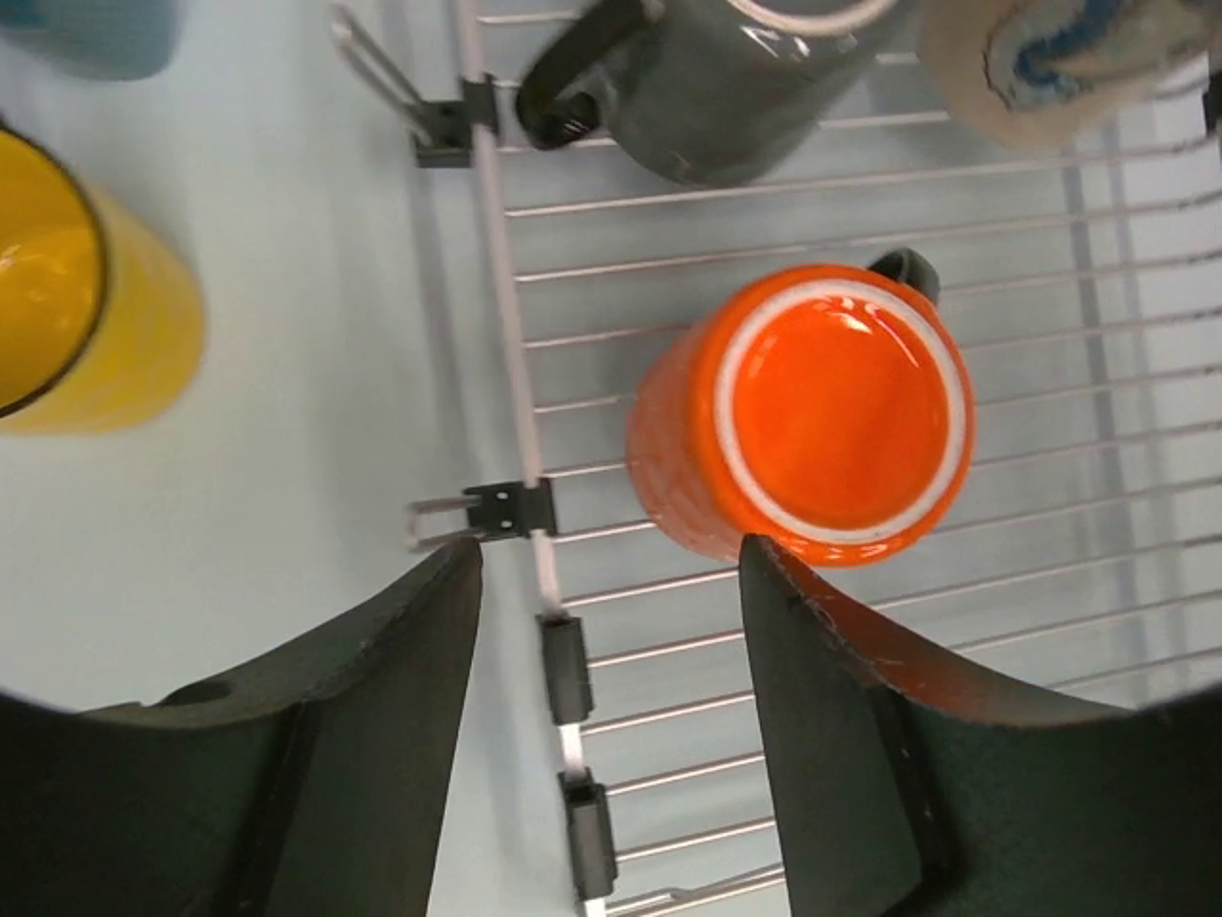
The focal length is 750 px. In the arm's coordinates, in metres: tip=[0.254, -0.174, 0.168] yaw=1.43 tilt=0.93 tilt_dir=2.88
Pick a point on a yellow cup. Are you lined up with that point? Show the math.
Yellow cup: pixel (100, 304)
Going straight down, the gripper lands at: (565, 530)
Error right in the image: about -0.130 m
Error up in the image: about 0.064 m
Image right, in the arm's axes = (cos(yaw), sin(yaw)) = (cos(1.43), sin(1.43)) = (0.140, 0.990)
Image up, in the arm's axes = (-sin(yaw), cos(yaw)) = (-0.990, 0.140)
Move = error right * image right + error up * image up = -0.130 * (0.140, 0.990) + 0.064 * (-0.990, 0.140) = (-0.082, -0.120) m
New position = tip + move = (0.254, -0.174) + (-0.082, -0.120) = (0.172, -0.294) m
Length of the move = sqrt((-0.082)^2 + (-0.120)^2) = 0.145 m
Lined up (within 0.02 m)? 0.145 >= 0.02, so no
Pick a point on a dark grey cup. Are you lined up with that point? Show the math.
Dark grey cup: pixel (707, 86)
Going straight down, the gripper lands at: (565, 530)
Error right in the image: about 0.037 m
Error up in the image: about 0.129 m
Image right, in the arm's axes = (cos(yaw), sin(yaw)) = (cos(1.43), sin(1.43)) = (0.140, 0.990)
Image up, in the arm's axes = (-sin(yaw), cos(yaw)) = (-0.990, 0.140)
Move = error right * image right + error up * image up = 0.037 * (0.140, 0.990) + 0.129 * (-0.990, 0.140) = (-0.123, 0.055) m
New position = tip + move = (0.254, -0.174) + (-0.123, 0.055) = (0.131, -0.119) m
Length of the move = sqrt((-0.123)^2 + 0.055^2) = 0.135 m
Lined up (within 0.02 m)? 0.135 >= 0.02, so no
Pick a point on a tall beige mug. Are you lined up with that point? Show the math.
Tall beige mug: pixel (1028, 71)
Going straight down, the gripper lands at: (565, 530)
Error right in the image: about 0.161 m
Error up in the image: about 0.157 m
Image right, in the arm's axes = (cos(yaw), sin(yaw)) = (cos(1.43), sin(1.43)) = (0.140, 0.990)
Image up, in the arm's axes = (-sin(yaw), cos(yaw)) = (-0.990, 0.140)
Move = error right * image right + error up * image up = 0.161 * (0.140, 0.990) + 0.157 * (-0.990, 0.140) = (-0.133, 0.181) m
New position = tip + move = (0.254, -0.174) + (-0.133, 0.181) = (0.121, 0.007) m
Length of the move = sqrt((-0.133)^2 + 0.181^2) = 0.225 m
Lined up (within 0.02 m)? 0.225 >= 0.02, so no
